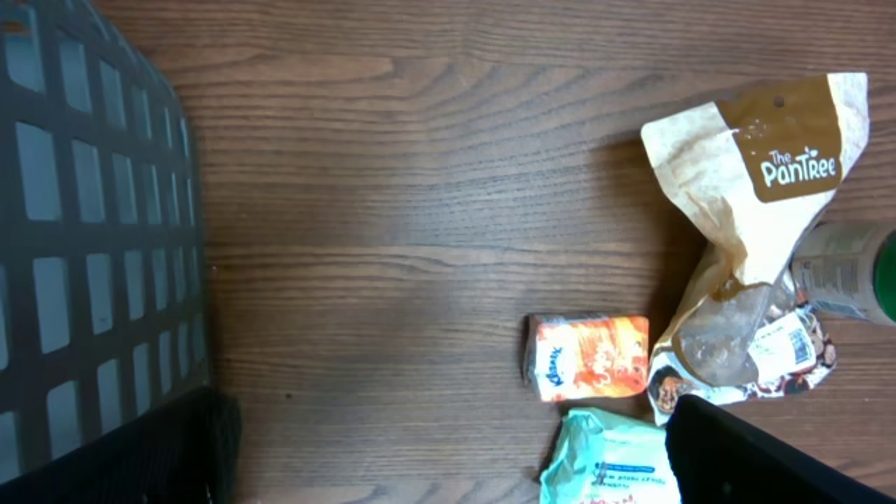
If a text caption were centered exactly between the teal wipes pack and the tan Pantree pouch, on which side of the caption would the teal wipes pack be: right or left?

left

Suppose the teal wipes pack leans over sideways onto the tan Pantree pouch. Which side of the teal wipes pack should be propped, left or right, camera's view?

right

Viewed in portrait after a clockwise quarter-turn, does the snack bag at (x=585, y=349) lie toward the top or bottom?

bottom

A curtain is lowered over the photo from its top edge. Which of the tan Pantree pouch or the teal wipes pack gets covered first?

the tan Pantree pouch

